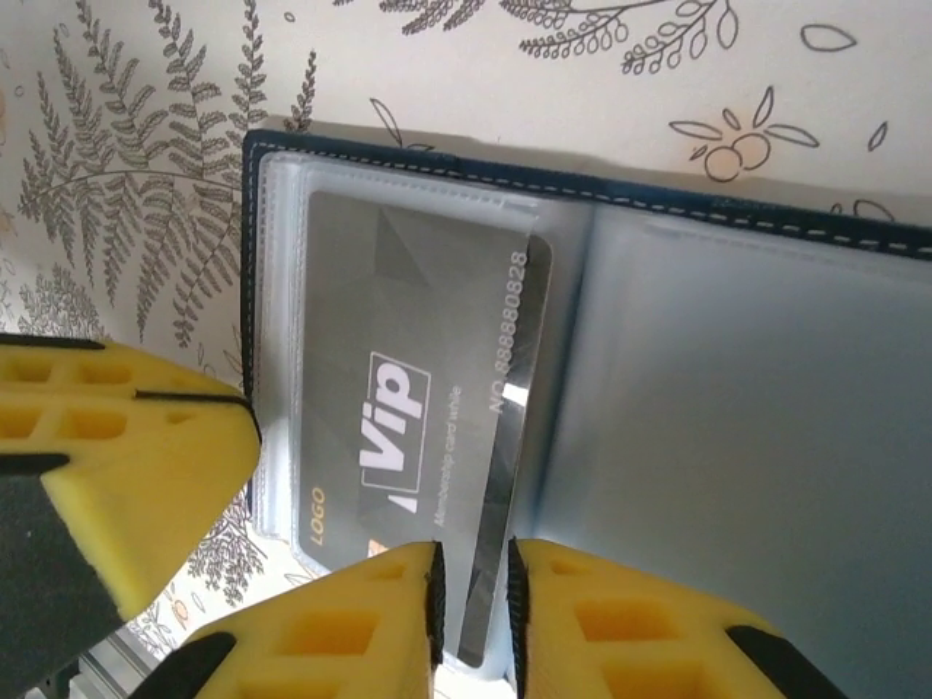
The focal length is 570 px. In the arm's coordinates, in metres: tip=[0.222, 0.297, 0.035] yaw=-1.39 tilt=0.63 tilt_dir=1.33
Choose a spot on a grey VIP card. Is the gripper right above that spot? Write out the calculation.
Grey VIP card: pixel (415, 437)
Spot straight below the gripper: (508, 538)
Offset right in the picture ≈ -0.019 m
Offset up in the picture ≈ 0.016 m
Picture right, in the arm's axes = (cos(yaw), sin(yaw)) = (cos(-1.39), sin(-1.39)) = (0.180, -0.984)
Picture up, in the arm's axes = (-sin(yaw), cos(yaw)) = (0.984, 0.180)
Move = offset right · picture right + offset up · picture up = -0.019 · (0.180, -0.984) + 0.016 · (0.984, 0.180) = (0.012, 0.022) m
Target = tip + move = (0.222, 0.297) + (0.012, 0.022) = (0.234, 0.319) m
Distance to move = √(0.012² + 0.022²) = 0.025 m
Lined up (within 0.02 m)? 0.025 ≥ 0.02, so no
